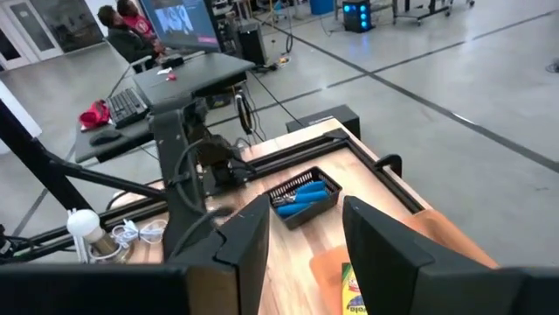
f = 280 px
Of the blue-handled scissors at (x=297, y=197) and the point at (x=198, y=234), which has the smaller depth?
The point at (x=198, y=234), it seems.
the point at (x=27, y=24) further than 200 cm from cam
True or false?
True.
